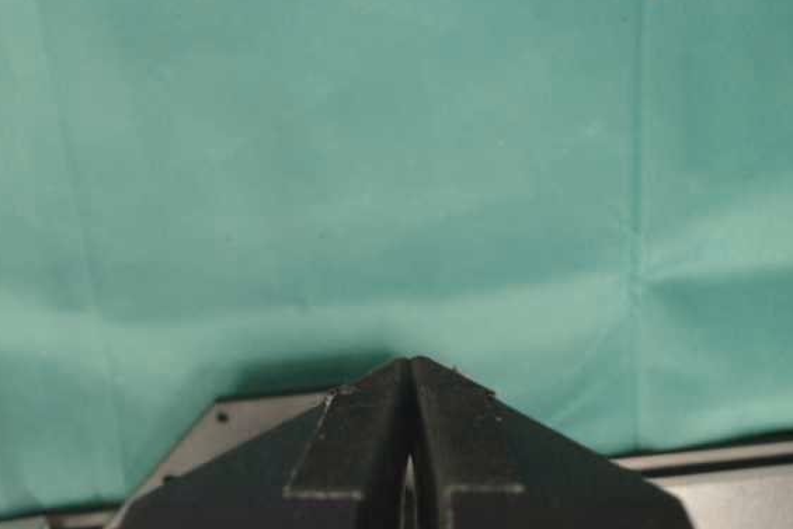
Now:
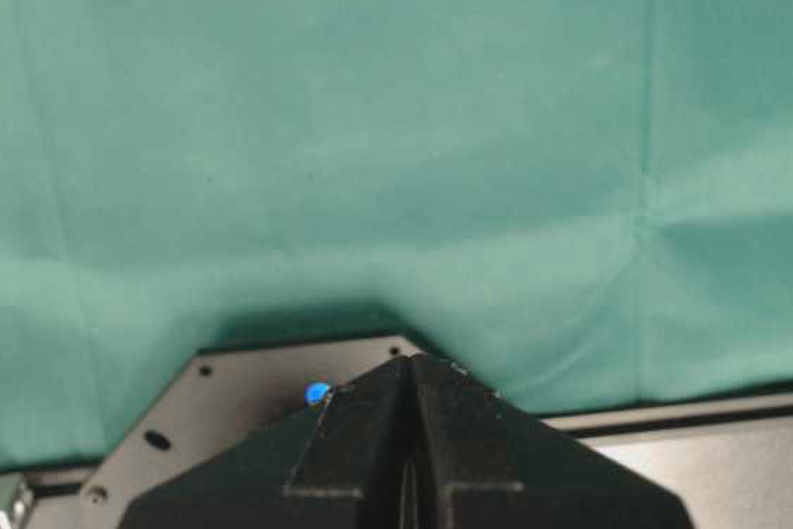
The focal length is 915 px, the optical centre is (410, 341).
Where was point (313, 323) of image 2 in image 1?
[324, 373]
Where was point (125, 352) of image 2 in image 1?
[146, 400]
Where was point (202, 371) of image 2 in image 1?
[220, 417]
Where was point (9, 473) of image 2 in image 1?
[33, 516]
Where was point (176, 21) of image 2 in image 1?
[199, 94]
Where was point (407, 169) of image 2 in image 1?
[413, 228]
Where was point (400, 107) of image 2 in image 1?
[406, 171]
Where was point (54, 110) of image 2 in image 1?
[86, 174]
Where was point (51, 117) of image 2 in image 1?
[83, 180]
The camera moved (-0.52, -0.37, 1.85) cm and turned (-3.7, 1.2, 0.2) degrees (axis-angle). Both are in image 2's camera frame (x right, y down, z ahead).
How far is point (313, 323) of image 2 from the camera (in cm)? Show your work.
Same point in image 1: (324, 373)
Lens distortion: small
With the camera's turn undone = (324, 373) rotated by (3.7, -1.2, -0.2) degrees = (305, 314)
Parallax in y = 314 − 323 = -9 px, too small to triangulate
Depth ≈ 35.4 cm
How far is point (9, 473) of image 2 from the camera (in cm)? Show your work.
Same point in image 1: (33, 516)
Lens distortion: small
With the camera's turn undone = (33, 516) rotated by (3.7, -1.2, -0.2) degrees = (15, 458)
Parallax in y = 458 − 473 = -15 px
Pixels from centre = 458 − 341 = 117 px
Depth = (focal length × move down − pixels from centre × move ahead) / parallax = (915 × (-0.37) − 117 × 1.85) / (-15) = (-338.55 − 216.45) / (-15) = -555 / (-15) = 37.0 cm
